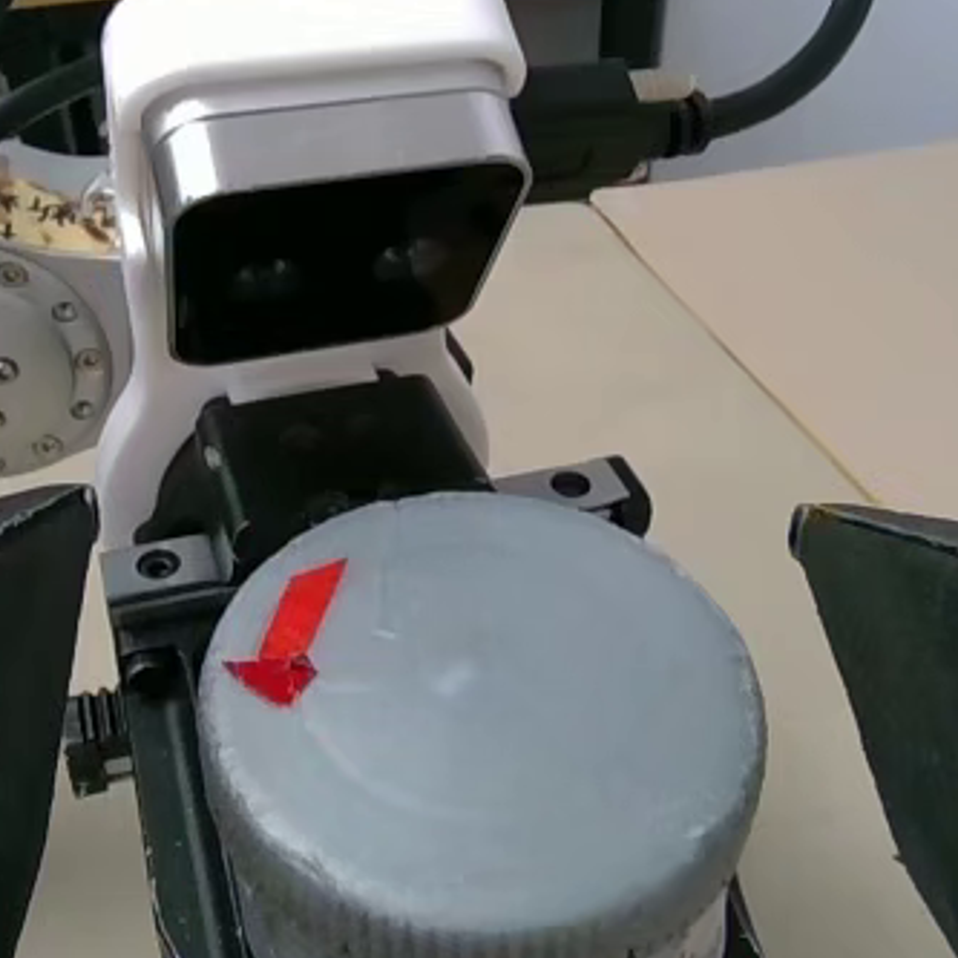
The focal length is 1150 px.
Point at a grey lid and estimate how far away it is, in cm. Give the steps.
Pixel: (479, 723)
Opposite edges: (205, 746), (763, 746)
Apparent size = 763 − 205 = 558 px
True size ≈ 4.2 cm
Distance = focal length × true size / apparent size = 1150 × 4.2 / 558 = 8.7 cm
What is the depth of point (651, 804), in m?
0.081
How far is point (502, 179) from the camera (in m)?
0.129
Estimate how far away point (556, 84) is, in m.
0.143
